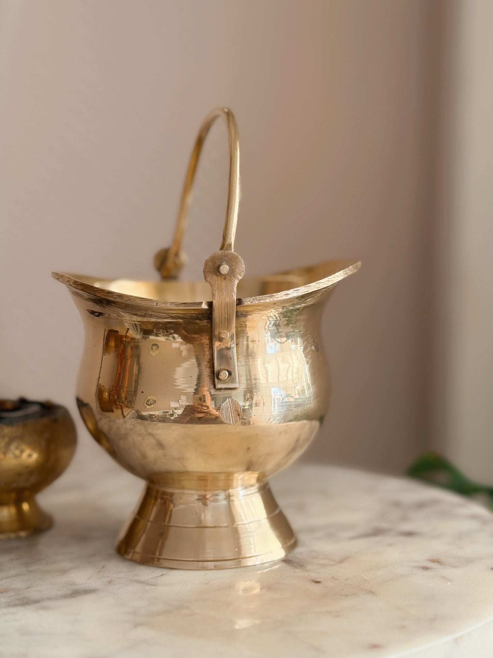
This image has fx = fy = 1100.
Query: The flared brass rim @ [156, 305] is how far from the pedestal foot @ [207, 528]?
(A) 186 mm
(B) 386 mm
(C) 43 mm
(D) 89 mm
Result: (D) 89 mm
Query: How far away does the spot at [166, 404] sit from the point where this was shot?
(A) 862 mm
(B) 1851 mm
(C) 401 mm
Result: (C) 401 mm
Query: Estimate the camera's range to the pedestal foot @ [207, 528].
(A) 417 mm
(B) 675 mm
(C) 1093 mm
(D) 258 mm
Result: (A) 417 mm
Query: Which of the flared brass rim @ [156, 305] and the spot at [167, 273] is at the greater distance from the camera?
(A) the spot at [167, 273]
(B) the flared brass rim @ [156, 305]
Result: (A) the spot at [167, 273]
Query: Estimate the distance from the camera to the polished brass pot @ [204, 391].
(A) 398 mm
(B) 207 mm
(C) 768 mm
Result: (A) 398 mm
